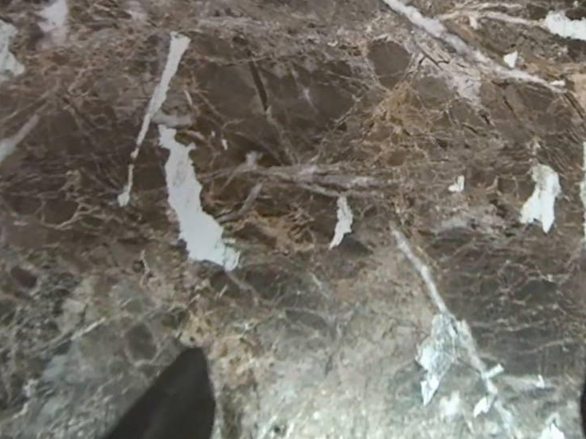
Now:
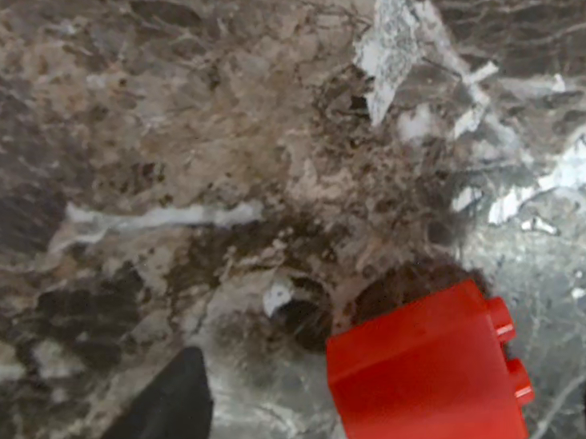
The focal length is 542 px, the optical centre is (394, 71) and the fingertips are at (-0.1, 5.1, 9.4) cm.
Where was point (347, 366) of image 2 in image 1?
out of view
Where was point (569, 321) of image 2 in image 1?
out of view
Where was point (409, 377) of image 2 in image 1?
out of view
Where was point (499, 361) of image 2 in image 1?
out of view
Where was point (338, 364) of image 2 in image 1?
out of view
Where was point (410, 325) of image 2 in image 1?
out of view
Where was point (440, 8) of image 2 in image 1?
[471, 326]
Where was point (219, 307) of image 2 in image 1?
out of view
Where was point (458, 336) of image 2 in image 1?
out of view
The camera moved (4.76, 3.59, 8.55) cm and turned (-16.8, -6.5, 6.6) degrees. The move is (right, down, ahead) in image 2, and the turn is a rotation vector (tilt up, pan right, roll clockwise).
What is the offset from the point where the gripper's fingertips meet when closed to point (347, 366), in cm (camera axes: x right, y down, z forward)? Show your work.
Match in image 1: out of view, so can't triangulate
Estimated depth ≈ 11.9 cm
Right of the camera ≈ -1.0 cm
Down from the camera ≈ 6.1 cm
Offset = (right, down, depth) - fingertips = (-1.0, 6.1, 11.9) - (-0.1, 5.1, 9.4) = (-0.9, 1.0, 2.5) cm
If I closed now, would that point be between the fingertips? no
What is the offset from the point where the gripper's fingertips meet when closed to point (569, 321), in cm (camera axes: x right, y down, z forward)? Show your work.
Match in image 1: out of view, so can't triangulate
Estimated depth ≈ 14.0 cm
Right of the camera ≈ 4.5 cm
Down from the camera ≈ 6.1 cm
Offset = (right, down, depth) - fingertips = (4.5, 6.1, 14.0) - (-0.1, 5.1, 9.4) = (4.6, 1.0, 4.6) cm
If I closed now, would that point be between the fingertips? no
